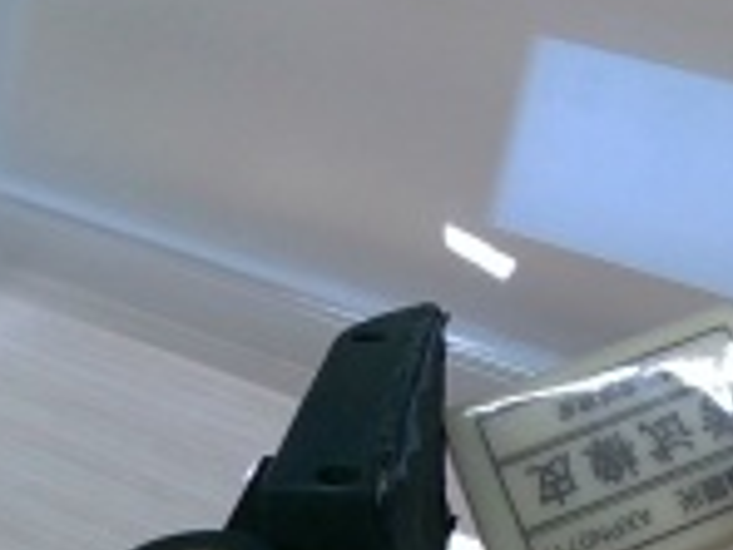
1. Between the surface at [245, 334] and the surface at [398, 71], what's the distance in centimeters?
approximately 6.1 cm
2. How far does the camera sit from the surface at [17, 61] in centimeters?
approximately 22.3 cm
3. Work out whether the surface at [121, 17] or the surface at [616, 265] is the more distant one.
the surface at [121, 17]
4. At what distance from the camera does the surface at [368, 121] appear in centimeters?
approximately 19.0 cm
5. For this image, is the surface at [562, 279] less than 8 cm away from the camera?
no
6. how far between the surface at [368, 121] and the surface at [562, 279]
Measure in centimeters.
approximately 4.4 cm
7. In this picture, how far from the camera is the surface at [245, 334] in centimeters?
approximately 21.5 cm
